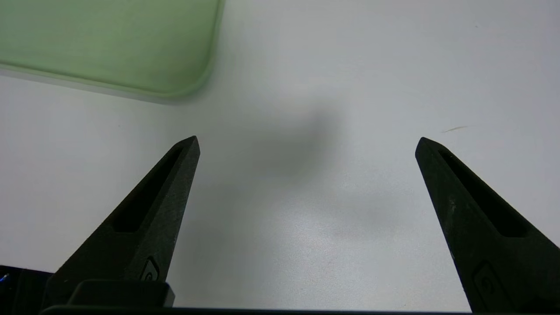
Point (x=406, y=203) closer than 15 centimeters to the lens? nope
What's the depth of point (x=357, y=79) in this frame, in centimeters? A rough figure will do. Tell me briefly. Point (x=357, y=79) appears at a camera distance of 23 centimeters.
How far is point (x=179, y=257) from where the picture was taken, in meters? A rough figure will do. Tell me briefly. From the viewpoint of this photo, point (x=179, y=257) is 0.22 meters away.
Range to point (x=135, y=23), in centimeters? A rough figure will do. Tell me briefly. Point (x=135, y=23) appears at a camera distance of 22 centimeters.
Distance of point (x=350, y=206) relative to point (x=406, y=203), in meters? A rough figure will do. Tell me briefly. distance from point (x=406, y=203) to point (x=350, y=206) is roughly 0.04 meters
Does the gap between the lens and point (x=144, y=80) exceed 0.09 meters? yep
